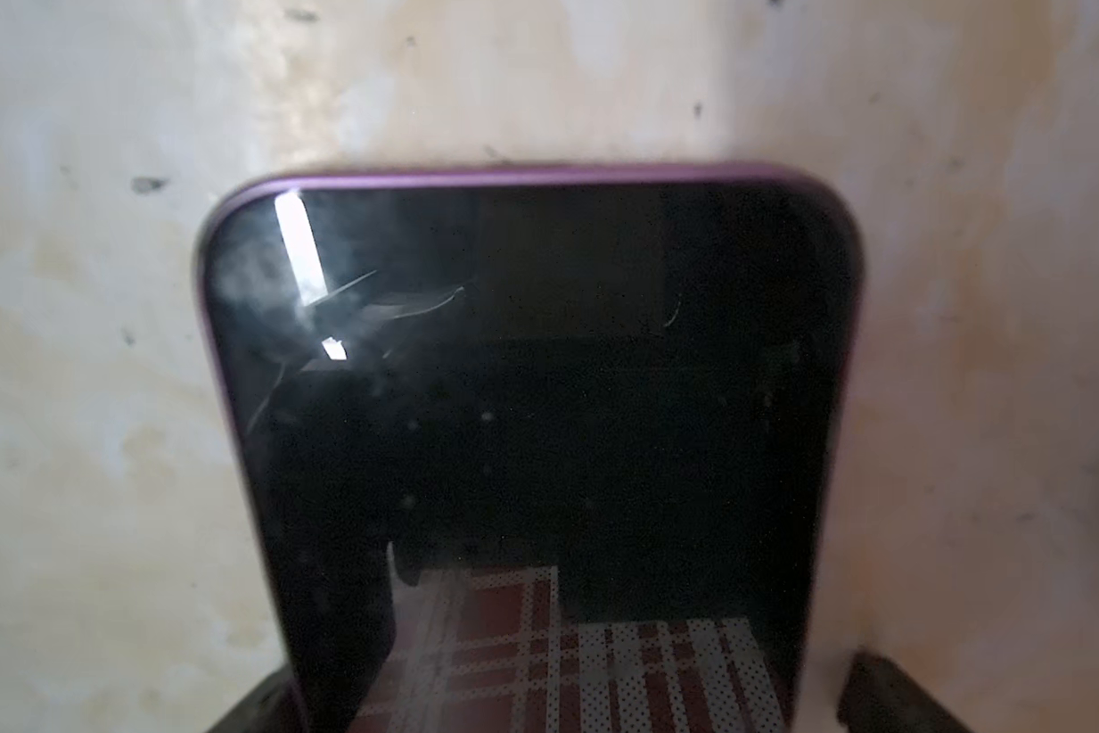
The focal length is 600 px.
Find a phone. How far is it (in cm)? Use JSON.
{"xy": [532, 364], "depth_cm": 7.2}
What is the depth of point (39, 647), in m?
0.098
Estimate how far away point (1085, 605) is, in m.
0.095
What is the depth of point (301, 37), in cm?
6.3
